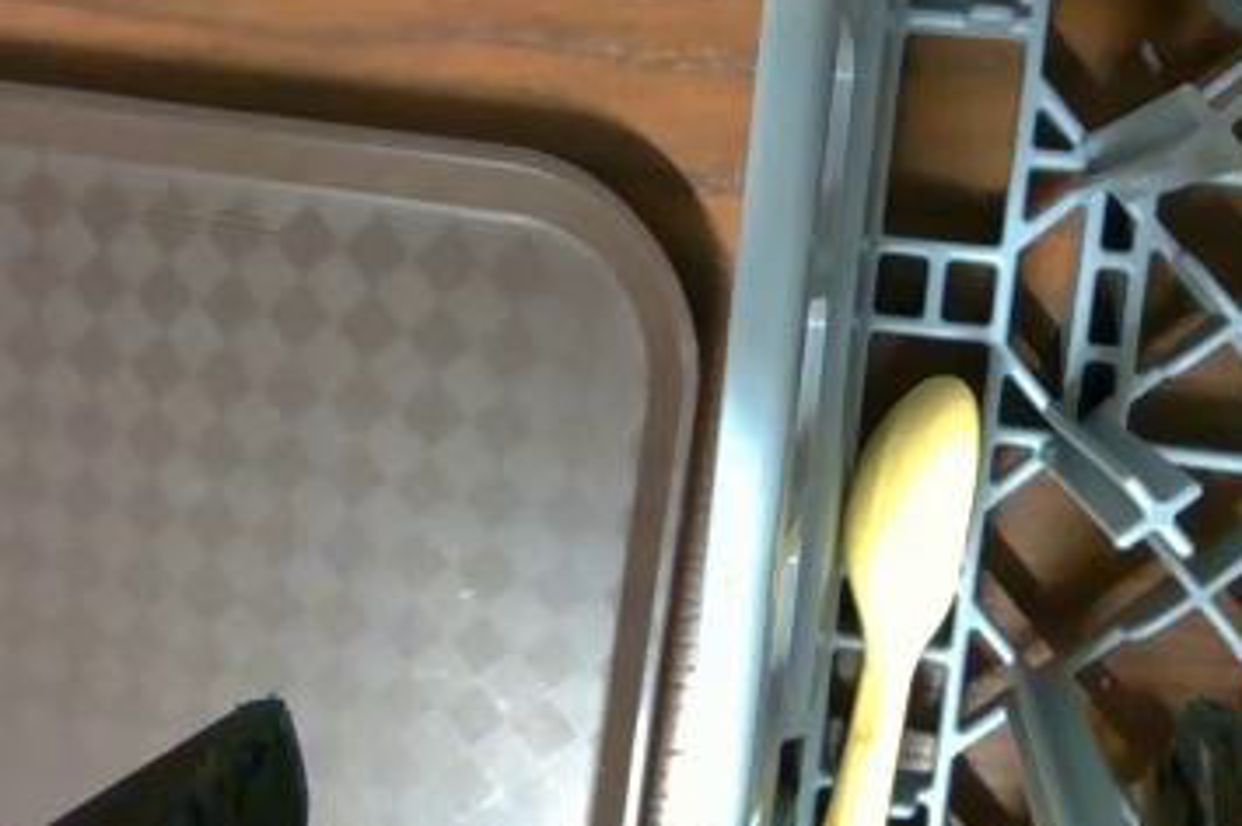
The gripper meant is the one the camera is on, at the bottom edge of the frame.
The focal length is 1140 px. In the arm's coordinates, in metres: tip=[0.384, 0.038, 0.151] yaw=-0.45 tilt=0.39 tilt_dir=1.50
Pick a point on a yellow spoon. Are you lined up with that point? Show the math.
Yellow spoon: at (911, 498)
Going straight down, the gripper lands at: (786, 608)
Offset right in the picture ≈ 0.017 m
Offset up in the picture ≈ 0.006 m
Picture right, in the arm's axes = (cos(yaw), sin(yaw)) = (cos(-0.45), sin(-0.45)) = (0.900, -0.435)
Picture up, in the arm's axes = (-sin(yaw), cos(yaw)) = (0.435, 0.900)
Move = offset right * picture right + offset up * picture up = 0.017 * (0.900, -0.435) + 0.006 * (0.435, 0.900) = (0.018, -0.002) m
Target = tip + move = (0.384, 0.038) + (0.018, -0.002) = (0.402, 0.036) m
Length of the move = sqrt(0.018^2 + (-0.002)^2) = 0.018 m
Lined up (within 0.02 m)? 0.018 < 0.02, so yes
